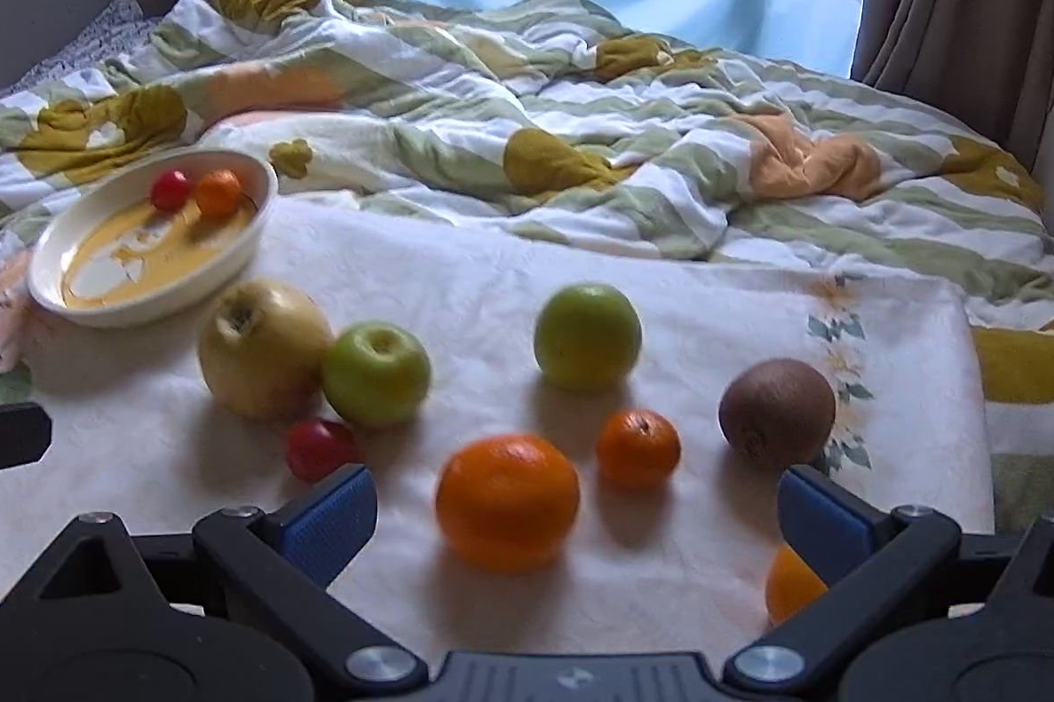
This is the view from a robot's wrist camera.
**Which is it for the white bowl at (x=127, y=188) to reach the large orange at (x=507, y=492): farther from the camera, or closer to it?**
closer

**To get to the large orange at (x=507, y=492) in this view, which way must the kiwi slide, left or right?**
left

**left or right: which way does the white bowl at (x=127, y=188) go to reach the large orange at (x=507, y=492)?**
right

